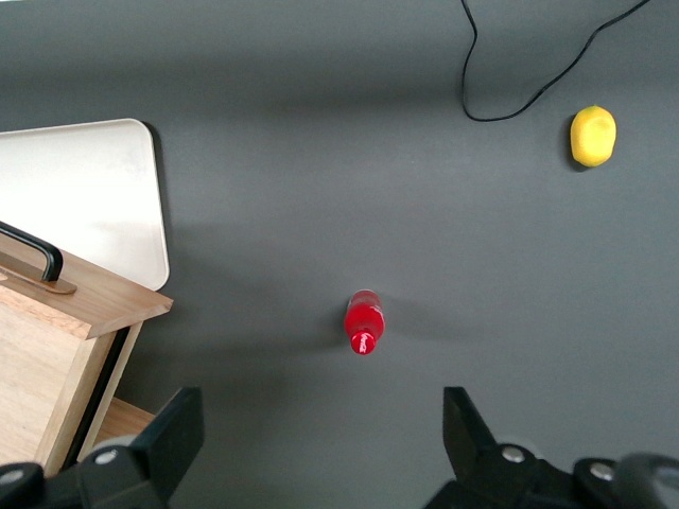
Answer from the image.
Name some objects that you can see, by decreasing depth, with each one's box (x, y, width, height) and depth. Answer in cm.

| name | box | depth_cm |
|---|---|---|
| white tray | [0, 119, 169, 170] | 63.6 |
| yellow lemon | [571, 105, 45, 61] | 55.3 |
| red bottle | [344, 289, 41, 66] | 48.1 |
| wooden box | [0, 235, 172, 240] | 44.4 |

